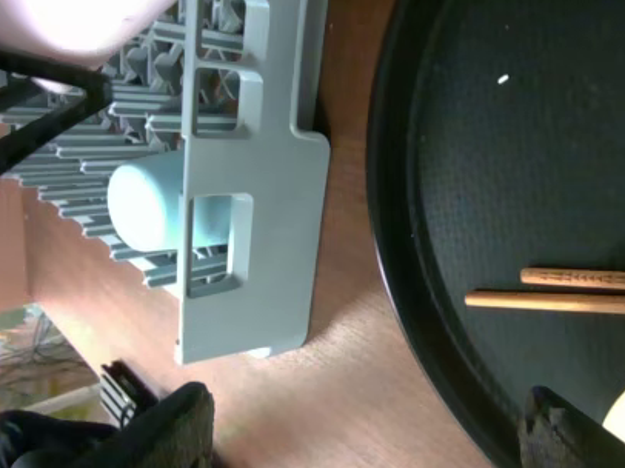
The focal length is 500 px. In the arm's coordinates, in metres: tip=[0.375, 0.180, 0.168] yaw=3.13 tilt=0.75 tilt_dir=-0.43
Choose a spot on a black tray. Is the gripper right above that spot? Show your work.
Black tray: pixel (533, 171)
Where the gripper would land: (613, 262)
Error right in the image ≈ -0.039 m
Error up in the image ≈ 0.040 m
Image right, in the arm's axes = (cos(yaw), sin(yaw)) = (cos(3.13), sin(3.13)) = (-1.000, 0.012)
Image up, in the arm's axes = (-sin(yaw), cos(yaw)) = (-0.012, -1.000)
Move = error right × image right + error up × image up = -0.039 × (-1.000, 0.012) + 0.040 × (-0.012, -1.000) = (0.039, -0.040) m
Target = tip + move = (0.375, 0.180) + (0.039, -0.040) = (0.414, 0.140) m
Distance to move = √(0.039² + (-0.040)²) = 0.056 m
Lined up (within 0.02 m)? 0.056 ≥ 0.02, so no
